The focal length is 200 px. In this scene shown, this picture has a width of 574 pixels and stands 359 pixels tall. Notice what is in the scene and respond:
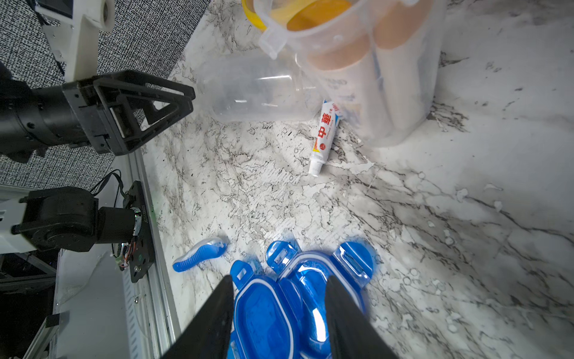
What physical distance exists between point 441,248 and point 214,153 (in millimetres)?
301

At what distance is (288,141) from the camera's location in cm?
24.8

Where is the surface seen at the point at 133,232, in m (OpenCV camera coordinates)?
(-0.286, 0.106, 0.392)

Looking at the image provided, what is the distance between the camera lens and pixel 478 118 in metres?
0.15

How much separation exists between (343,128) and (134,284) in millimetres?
449

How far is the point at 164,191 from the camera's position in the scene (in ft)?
1.30

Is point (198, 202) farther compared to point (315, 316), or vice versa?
point (198, 202)

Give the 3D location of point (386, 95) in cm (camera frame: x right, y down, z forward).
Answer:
(6.5, -4.5, 12.2)

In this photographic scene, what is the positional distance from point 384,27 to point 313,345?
0.22 metres

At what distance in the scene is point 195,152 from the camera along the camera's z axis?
363 mm

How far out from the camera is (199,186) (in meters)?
0.33

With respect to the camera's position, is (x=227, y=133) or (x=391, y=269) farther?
(x=227, y=133)

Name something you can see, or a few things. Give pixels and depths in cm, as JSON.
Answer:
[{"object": "toothpaste tube", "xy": [324, 133], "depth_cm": 20.1}]

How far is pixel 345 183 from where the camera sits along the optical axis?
0.645 ft

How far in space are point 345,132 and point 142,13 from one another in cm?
57.4

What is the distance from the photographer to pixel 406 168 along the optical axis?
17.0 centimetres

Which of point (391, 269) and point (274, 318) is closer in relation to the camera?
point (391, 269)

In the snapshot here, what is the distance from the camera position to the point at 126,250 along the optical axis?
416 millimetres
